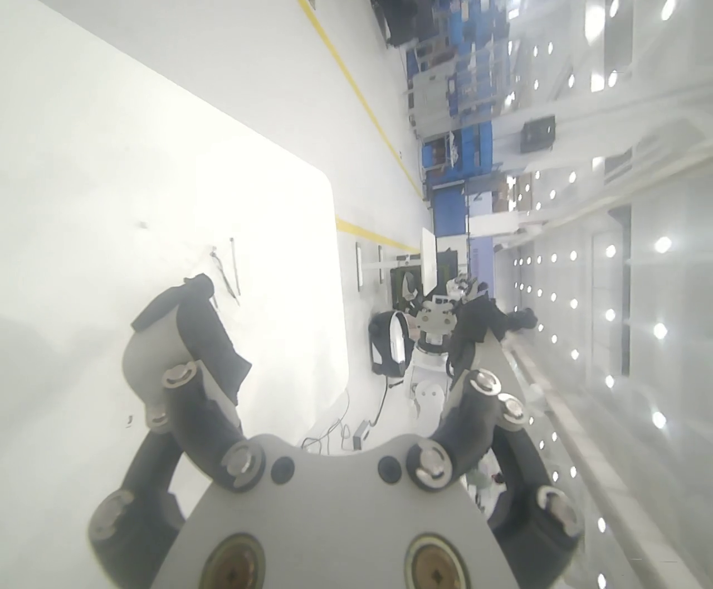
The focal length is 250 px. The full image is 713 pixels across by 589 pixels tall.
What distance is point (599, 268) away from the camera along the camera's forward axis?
5.266 metres

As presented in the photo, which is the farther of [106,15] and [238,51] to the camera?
[238,51]

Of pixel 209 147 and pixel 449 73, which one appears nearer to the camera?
pixel 209 147

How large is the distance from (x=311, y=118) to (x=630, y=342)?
659.9 centimetres

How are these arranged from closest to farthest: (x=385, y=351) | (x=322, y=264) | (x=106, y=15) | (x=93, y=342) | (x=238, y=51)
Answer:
(x=93, y=342) < (x=322, y=264) < (x=106, y=15) < (x=238, y=51) < (x=385, y=351)

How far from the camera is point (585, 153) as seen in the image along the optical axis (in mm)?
4924

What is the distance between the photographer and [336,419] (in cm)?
204.4

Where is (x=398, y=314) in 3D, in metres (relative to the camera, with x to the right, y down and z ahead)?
(0.610, 0.240, 2.707)

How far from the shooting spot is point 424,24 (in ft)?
11.083

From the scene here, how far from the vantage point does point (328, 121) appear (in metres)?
2.002

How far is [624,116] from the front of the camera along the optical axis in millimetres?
4599

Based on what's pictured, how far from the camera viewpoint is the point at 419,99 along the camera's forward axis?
4.500m

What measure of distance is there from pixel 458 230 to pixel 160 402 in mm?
6642

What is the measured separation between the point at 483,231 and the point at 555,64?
3.244 metres

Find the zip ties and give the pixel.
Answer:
(224, 278)

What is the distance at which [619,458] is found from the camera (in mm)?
4593

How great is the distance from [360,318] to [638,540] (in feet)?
18.216

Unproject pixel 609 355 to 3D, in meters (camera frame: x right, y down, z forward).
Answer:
(5.284, 1.242, 4.927)
